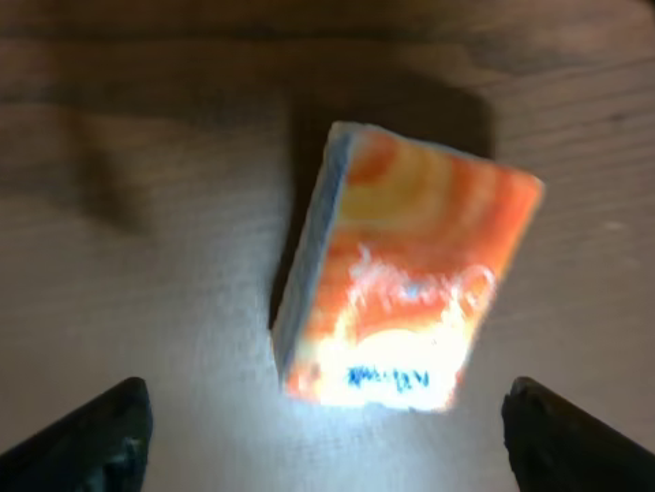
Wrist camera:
The spot at pixel [71, 211] has a depth from the camera of 119 mm.
The segment joining the spot at pixel [363, 301] and the spot at pixel [351, 197] has a length of 25 mm.
Relative to the camera, the spot at pixel [363, 301] sits at a depth of 105 mm.
As far as I can tell, the spot at pixel [355, 375] is 112 mm from the camera.
Behind the spot at pixel [386, 336], at a greater camera distance, sits the spot at pixel [625, 342], by 58 mm.
From the viewpoint of this photo, the spot at pixel [351, 197] is 97 mm away.
As far as I can tell, the spot at pixel [505, 250] is 110 mm from the camera.
The Euclidean distance from the spot at pixel [505, 250] to the spot at pixel [71, 211] measures 115 mm.
